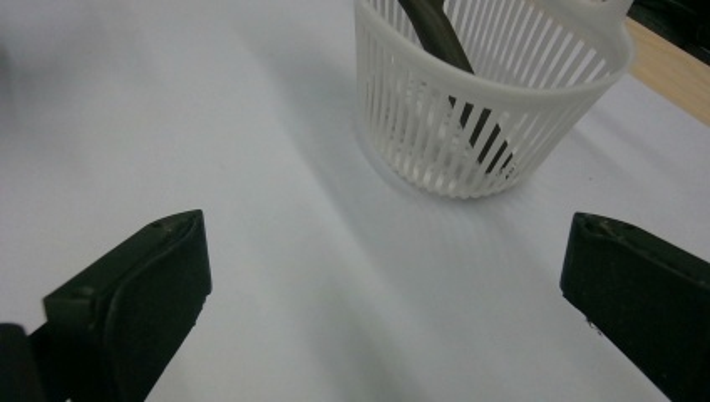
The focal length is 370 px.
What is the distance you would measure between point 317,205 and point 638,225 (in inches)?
7.40

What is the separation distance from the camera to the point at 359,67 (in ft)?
0.689

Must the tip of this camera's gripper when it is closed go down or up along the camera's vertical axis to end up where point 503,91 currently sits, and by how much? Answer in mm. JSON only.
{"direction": "up", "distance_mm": 47}

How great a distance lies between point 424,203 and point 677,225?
0.478 ft

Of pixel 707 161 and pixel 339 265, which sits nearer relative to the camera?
pixel 339 265

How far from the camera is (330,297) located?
19.1 cm

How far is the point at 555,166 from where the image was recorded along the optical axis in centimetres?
23.1

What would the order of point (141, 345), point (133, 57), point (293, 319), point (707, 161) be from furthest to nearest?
1. point (133, 57)
2. point (707, 161)
3. point (293, 319)
4. point (141, 345)

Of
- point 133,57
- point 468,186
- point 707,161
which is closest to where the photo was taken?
point 468,186

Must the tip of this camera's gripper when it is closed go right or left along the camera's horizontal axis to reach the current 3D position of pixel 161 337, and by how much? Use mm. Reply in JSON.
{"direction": "left", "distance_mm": 45}

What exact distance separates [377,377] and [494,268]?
0.277 ft

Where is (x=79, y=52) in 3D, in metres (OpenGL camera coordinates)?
(-0.224, 0.121, -0.295)

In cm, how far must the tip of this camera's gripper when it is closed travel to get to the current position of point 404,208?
10.7

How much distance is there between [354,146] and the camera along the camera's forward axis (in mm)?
242

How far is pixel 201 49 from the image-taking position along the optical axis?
29.7 cm

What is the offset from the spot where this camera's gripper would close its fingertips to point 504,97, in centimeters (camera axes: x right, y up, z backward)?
(4.9, 4.6, -2.7)

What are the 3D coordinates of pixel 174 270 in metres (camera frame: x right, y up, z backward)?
(-0.035, -0.014, -0.071)

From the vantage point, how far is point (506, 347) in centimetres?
17.7

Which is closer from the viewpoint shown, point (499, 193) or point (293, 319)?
point (293, 319)

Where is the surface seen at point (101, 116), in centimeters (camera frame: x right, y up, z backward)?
(-18.2, 6.0, -25.9)

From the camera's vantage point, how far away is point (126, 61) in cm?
29.0

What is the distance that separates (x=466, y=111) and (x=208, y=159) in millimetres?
165

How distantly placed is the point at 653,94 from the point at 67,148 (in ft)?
1.358

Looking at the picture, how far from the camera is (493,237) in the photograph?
20.7 centimetres

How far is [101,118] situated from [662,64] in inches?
17.70

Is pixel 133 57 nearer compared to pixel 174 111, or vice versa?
pixel 174 111

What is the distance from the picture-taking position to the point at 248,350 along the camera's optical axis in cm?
17.8
